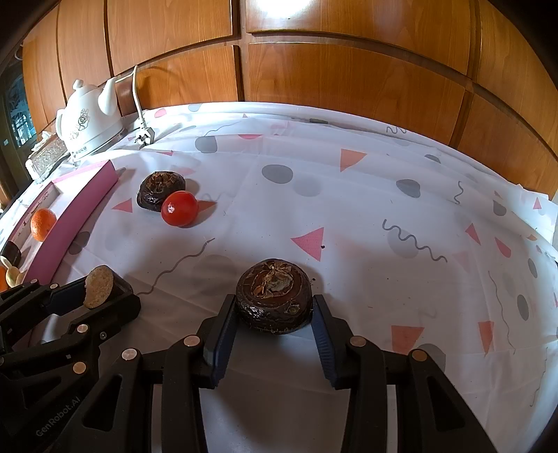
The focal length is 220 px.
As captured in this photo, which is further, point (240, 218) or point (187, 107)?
point (187, 107)

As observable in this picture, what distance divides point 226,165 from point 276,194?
0.070 meters

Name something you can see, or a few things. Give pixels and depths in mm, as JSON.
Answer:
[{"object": "patterned tablecloth", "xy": [383, 209], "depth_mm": 171}, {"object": "dark brown round fruit", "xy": [273, 299], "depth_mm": 102}]

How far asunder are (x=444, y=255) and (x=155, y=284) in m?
0.223

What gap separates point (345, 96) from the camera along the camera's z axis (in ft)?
0.865

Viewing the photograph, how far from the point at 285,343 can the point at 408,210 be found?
0.159m

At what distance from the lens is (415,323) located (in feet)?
0.349

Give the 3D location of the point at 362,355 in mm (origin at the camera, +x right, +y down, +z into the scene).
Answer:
(33, 41, 66)

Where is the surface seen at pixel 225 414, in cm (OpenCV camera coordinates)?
(-2.4, 8.4, 7.9)

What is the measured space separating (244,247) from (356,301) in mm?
82

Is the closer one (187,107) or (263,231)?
(263,231)

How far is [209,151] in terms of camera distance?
0.223 meters

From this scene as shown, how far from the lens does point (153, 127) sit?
13.29 inches

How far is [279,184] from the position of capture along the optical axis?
0.625 feet

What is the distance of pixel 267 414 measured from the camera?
8.0 centimetres

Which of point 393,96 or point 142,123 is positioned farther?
point 142,123

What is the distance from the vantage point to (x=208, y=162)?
0.214 meters

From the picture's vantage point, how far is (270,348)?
10.3 cm
